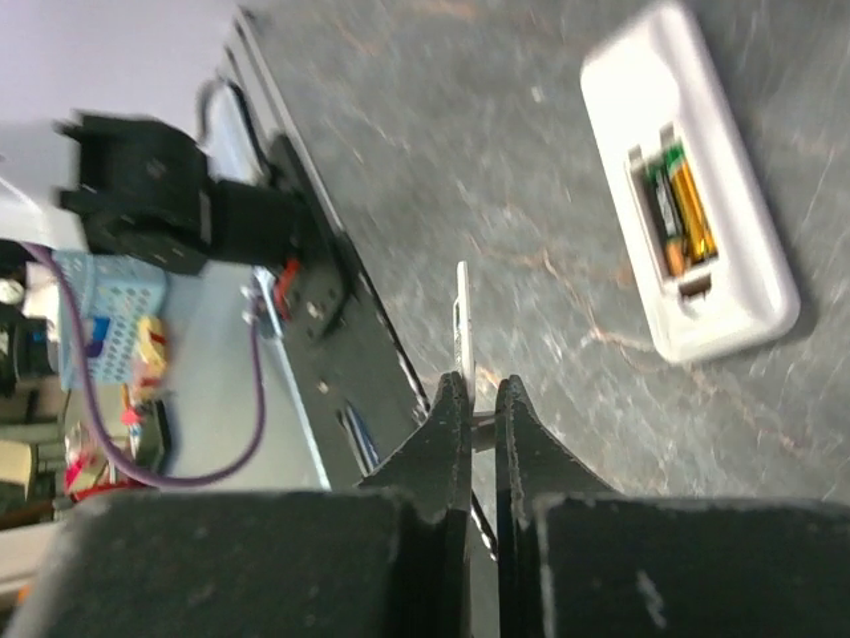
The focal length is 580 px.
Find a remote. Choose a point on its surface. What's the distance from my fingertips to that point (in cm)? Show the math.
Where the fingertips would meet: at (487, 385), depth ≈ 15.0 cm
Remote: at (717, 286), depth ≈ 18.4 cm
Forward = object depth - fingertip depth = 18.4 - 15.0 = 3.4 cm
Right of the fingertips ≈ 7.4 cm
Down from the fingertips ≈ -2.8 cm
Distance = √(forward² + right² + down²) = √(3.4² + 7.4² + (-2.8)²) = 8.6 cm
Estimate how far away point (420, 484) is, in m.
0.079
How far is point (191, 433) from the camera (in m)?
0.620
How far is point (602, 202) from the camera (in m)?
0.246
